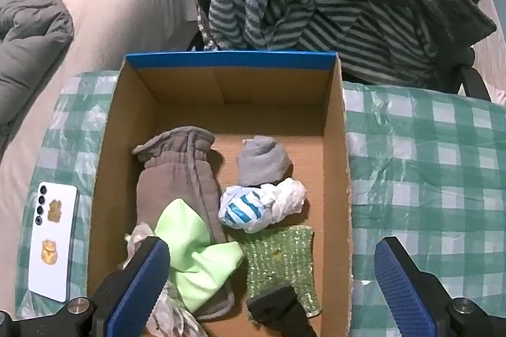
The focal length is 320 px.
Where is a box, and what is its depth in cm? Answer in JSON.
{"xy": [238, 95], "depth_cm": 38.2}
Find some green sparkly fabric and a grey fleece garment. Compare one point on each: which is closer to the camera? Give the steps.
Green sparkly fabric: at (279, 255), depth ≈ 33.5 cm
Grey fleece garment: at (24, 15), depth ≈ 62.2 cm
Compare the depths: 33.5 < 62.2
Answer: green sparkly fabric
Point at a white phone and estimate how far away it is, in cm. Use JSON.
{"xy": [56, 202], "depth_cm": 36.1}
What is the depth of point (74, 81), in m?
0.427
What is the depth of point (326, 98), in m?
0.360
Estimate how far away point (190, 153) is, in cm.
33.0
